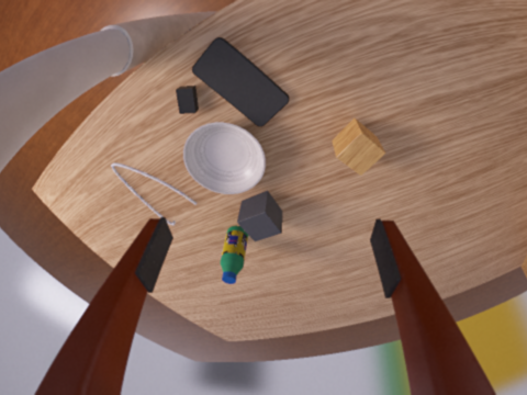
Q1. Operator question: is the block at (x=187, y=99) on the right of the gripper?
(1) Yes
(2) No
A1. 2

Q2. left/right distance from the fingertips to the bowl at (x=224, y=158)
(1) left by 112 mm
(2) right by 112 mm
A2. 1

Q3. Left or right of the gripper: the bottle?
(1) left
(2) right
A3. 1

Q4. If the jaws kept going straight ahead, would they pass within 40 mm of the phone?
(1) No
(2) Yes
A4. 1

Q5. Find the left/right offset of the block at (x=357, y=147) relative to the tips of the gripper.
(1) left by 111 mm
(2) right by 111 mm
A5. 2

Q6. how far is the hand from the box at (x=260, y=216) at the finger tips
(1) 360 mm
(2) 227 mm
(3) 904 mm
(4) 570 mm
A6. 1

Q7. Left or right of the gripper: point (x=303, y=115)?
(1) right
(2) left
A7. 1

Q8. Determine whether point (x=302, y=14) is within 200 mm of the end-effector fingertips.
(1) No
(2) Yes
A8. 1

